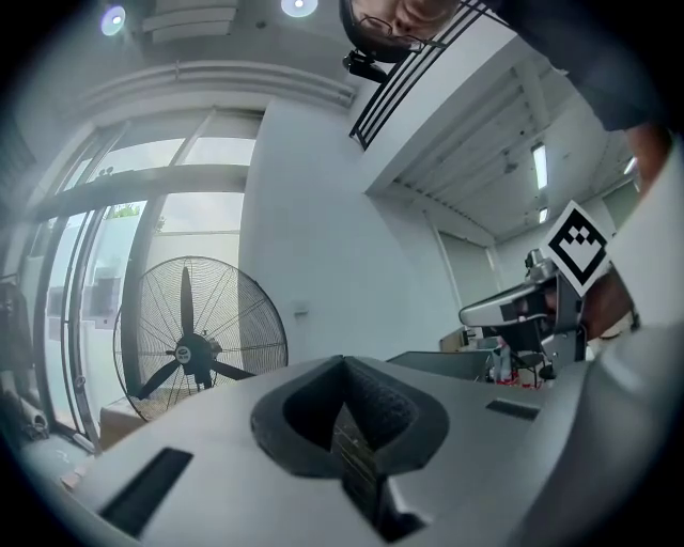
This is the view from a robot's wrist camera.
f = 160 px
What's the camera depth reading for the spot at pixel <434, 214>? Use meters. Just the number.
=> 2.31
The spot at pixel <434, 214> from the spot at pixel <405, 227>, distance? Use meters. Just the number.
=> 0.99
quick check: the spot at pixel <229, 370> or the spot at pixel <336, 175> closer to cam?
=> spot at pixel <229, 370>
How far does the spot at pixel <268, 323> lie from the point of view of this shot? Use meters. Just the number.
=> 0.65
